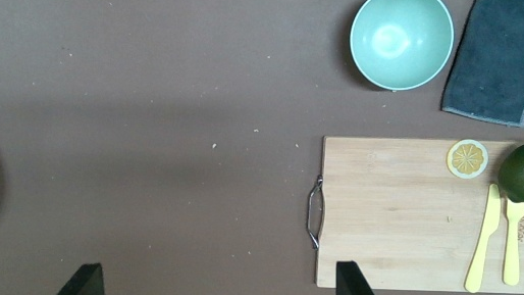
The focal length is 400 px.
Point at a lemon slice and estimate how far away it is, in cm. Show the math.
Position in the image: (467, 158)
Edge pixels: (447, 158), (487, 158)
Size in the image = 487 - 447 = 40 px
Physical size ~ 5.9 cm
Depth = focal length * physical size / size in the image = 400 * 5.9 / 40 = 59.0 cm
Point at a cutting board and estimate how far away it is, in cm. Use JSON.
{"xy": [402, 217], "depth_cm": 58.9}
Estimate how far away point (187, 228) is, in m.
0.613
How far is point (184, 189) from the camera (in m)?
0.604
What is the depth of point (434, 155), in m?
0.573
